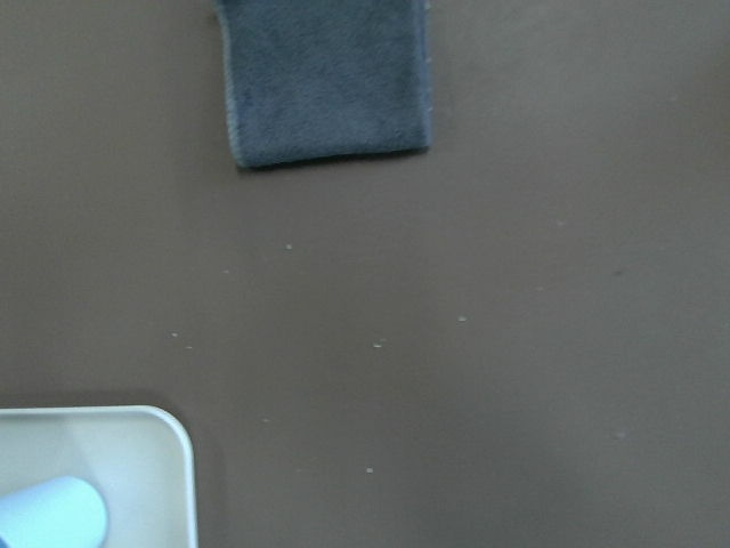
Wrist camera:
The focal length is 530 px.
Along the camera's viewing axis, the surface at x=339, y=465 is 33.1 centimetres out.
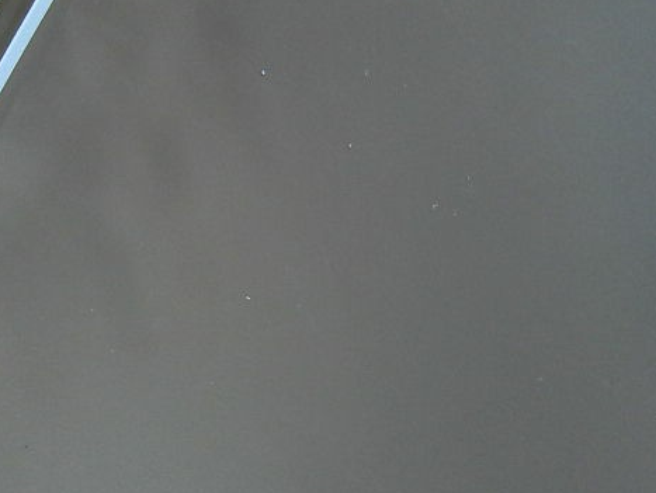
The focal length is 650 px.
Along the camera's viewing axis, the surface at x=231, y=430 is 38.4 centimetres out.
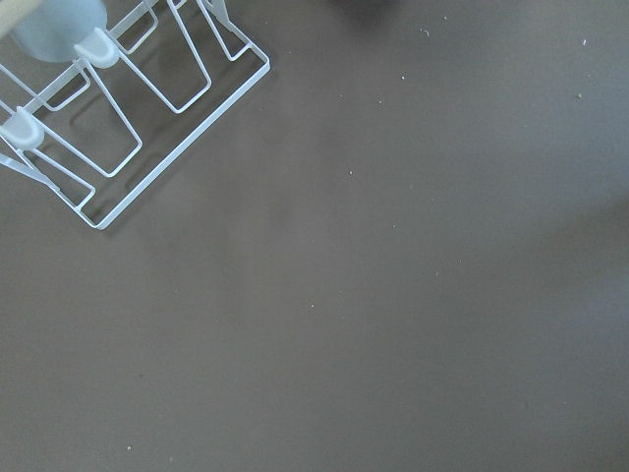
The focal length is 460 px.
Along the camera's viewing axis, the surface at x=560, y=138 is 45.0 centimetres out.
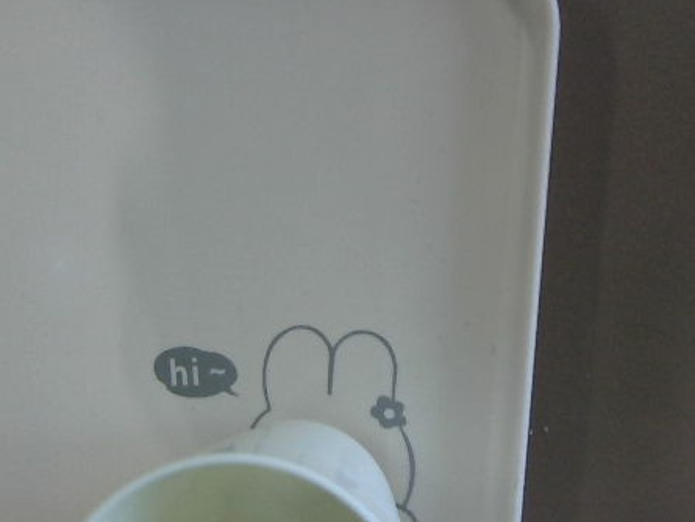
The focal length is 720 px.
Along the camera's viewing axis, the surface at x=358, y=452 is 21.8 centimetres out.
